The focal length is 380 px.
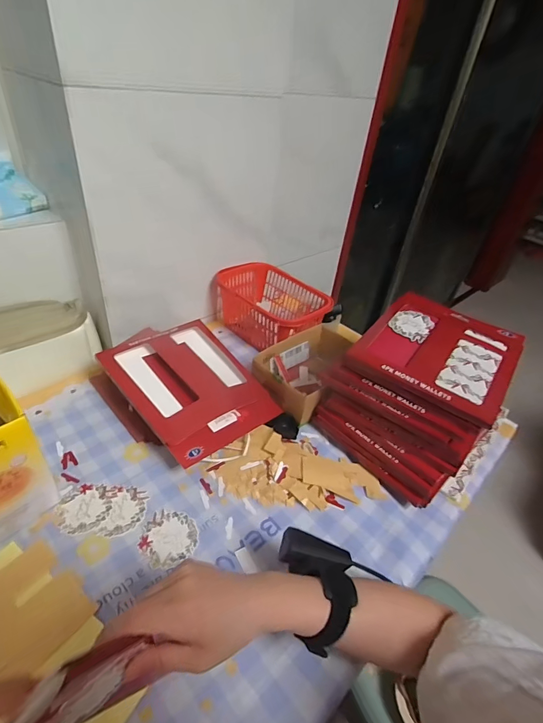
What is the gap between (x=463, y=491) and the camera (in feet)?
1.779

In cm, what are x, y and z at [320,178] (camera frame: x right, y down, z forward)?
(13.4, -50.8, 105.5)

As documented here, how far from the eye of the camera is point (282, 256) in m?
1.159

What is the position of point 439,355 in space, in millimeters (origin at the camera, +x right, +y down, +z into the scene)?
(227, -9, 515)

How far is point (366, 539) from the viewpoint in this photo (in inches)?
18.80

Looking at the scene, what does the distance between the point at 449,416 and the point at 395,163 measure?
1.510 metres

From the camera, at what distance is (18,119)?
60.1cm

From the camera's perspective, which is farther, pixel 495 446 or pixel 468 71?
pixel 468 71

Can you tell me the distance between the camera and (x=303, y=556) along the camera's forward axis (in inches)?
14.69

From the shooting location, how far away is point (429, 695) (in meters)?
0.305

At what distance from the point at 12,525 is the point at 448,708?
0.463 meters

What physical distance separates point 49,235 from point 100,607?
1.725 ft

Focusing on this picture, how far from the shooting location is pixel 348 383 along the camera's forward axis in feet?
1.759

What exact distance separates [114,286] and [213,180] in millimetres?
249

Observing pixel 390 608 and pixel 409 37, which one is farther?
pixel 409 37

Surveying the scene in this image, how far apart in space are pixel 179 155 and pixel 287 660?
0.679 metres

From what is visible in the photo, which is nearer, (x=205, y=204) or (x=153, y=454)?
(x=153, y=454)

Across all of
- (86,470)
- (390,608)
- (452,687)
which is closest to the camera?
(452,687)

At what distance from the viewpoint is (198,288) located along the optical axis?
29.54 inches

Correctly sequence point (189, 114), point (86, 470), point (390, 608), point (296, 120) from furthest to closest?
point (296, 120), point (189, 114), point (86, 470), point (390, 608)

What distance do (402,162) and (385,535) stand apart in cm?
157.9

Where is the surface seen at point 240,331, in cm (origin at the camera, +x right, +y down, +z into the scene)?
(-6.3, -6.1, 77.7)

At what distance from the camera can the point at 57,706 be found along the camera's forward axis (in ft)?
0.731
